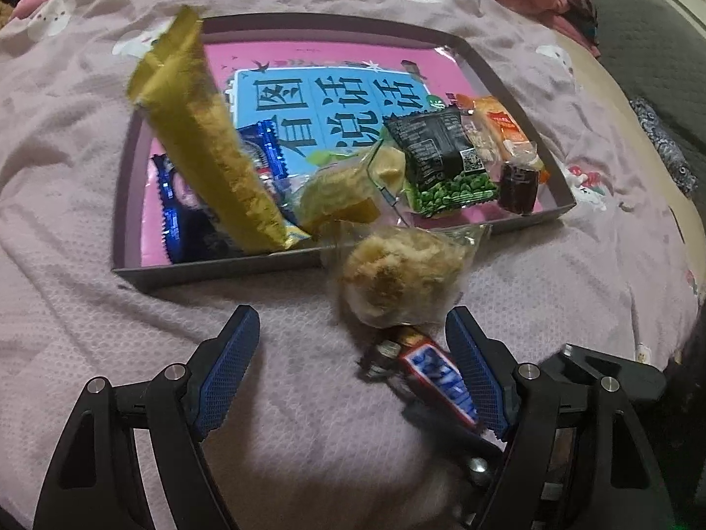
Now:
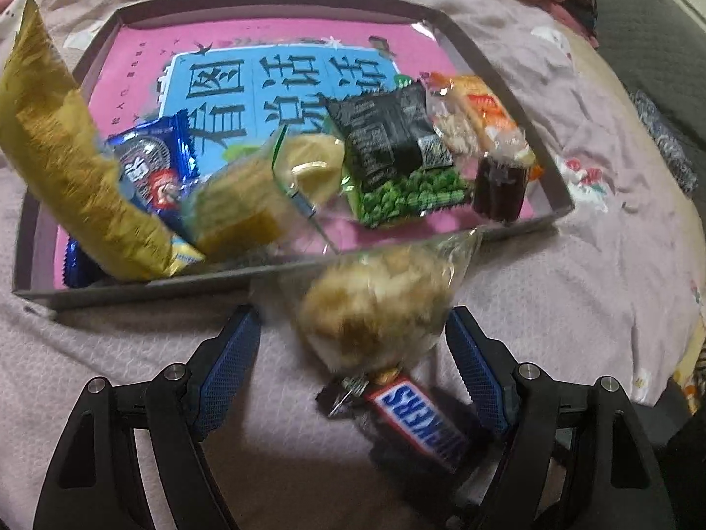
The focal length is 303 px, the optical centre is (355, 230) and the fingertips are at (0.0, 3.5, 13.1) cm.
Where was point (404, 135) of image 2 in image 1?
[449, 148]
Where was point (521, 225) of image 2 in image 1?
[533, 217]
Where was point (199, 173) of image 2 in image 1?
[289, 173]
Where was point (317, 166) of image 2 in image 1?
[390, 170]
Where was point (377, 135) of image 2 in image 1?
[430, 148]
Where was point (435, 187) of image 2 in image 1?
[472, 187]
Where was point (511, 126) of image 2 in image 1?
[523, 139]
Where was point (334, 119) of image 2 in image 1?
[394, 134]
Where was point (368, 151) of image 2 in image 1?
[424, 159]
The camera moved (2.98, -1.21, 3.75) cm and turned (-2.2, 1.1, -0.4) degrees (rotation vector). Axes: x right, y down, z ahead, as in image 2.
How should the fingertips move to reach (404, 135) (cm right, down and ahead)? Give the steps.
Same point in image 1: (449, 148)
Lens distortion: too large to triangulate
Depth ≈ 12.2 cm
Right of the camera ≈ 2.1 cm
Down from the camera ≈ -4.0 cm
From the fingertips = (right, down, depth) - fingertips = (2.1, -4.0, 12.2) - (0.0, 3.5, 13.1) = (2.1, -7.5, -0.9) cm
Would the fingertips close on that exact spot? no
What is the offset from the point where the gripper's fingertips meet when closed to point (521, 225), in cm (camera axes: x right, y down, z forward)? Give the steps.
Same point in image 1: (533, 217)
Lens distortion: too large to triangulate
Depth ≈ 14.2 cm
Right of the camera ≈ 8.7 cm
Down from the camera ≈ -0.2 cm
From the fingertips = (right, down, depth) - fingertips = (8.7, -0.2, 14.2) - (0.0, 3.5, 13.1) = (8.7, -3.7, 1.1) cm
Would the fingertips close on that exact spot? no
